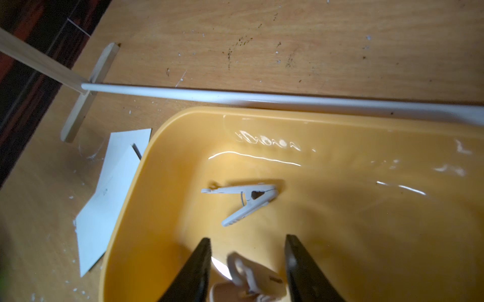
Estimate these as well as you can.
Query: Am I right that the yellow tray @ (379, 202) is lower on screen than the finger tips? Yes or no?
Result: no
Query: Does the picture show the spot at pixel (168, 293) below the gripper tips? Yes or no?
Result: yes
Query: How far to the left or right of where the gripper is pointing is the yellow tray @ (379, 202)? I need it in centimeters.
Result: 9.6 centimeters to the right
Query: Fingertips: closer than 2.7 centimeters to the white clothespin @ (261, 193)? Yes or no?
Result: no
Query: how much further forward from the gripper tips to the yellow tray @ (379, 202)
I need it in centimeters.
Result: about 3.2 centimeters
